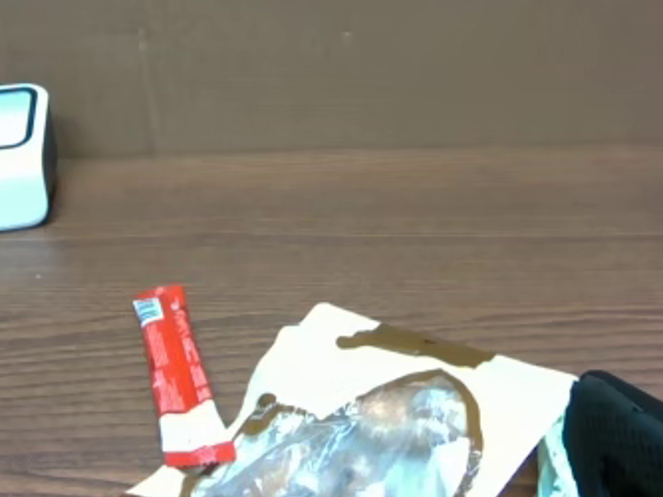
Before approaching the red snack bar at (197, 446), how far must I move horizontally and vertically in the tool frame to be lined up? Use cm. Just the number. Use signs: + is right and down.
[-3.1, 17.5]

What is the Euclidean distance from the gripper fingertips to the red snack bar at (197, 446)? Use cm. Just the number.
23.1

